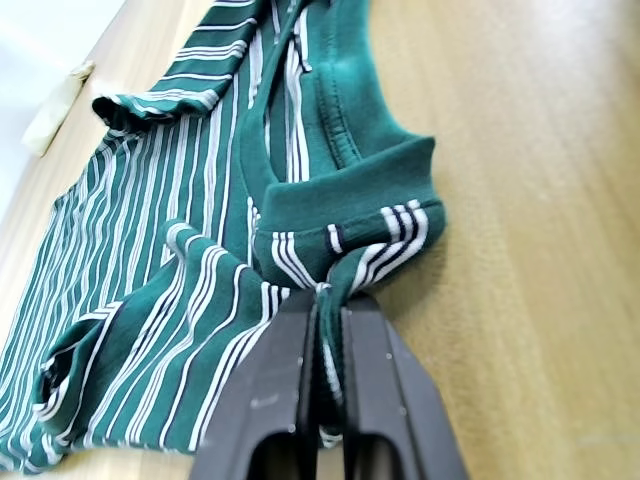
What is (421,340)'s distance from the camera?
0.093m

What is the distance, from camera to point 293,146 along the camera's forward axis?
13.0 cm

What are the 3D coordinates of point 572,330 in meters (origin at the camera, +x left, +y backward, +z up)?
(-0.062, -0.075, -0.018)

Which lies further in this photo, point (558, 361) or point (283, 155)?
point (283, 155)

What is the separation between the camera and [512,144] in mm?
96

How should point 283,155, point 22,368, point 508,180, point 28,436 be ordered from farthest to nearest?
point 22,368
point 28,436
point 283,155
point 508,180

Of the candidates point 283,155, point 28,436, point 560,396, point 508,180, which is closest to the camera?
point 560,396

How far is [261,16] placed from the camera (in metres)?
0.212

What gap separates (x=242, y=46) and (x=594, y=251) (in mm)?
232

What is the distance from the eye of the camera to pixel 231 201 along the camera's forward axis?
151mm

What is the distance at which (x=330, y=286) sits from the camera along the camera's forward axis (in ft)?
0.290

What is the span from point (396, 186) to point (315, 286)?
40 millimetres

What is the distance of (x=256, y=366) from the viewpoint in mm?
63

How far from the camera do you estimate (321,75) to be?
139mm

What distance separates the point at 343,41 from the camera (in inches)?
5.84

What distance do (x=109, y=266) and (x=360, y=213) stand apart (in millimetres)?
215

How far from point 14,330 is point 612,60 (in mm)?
488

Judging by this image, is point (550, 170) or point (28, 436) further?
point (28, 436)

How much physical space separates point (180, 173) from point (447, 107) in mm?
174

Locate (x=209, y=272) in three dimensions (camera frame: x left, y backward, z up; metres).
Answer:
(0.050, -0.133, -0.005)

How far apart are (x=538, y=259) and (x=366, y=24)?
0.451 feet

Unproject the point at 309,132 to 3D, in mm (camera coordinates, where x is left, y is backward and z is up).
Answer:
(6, -126, 53)
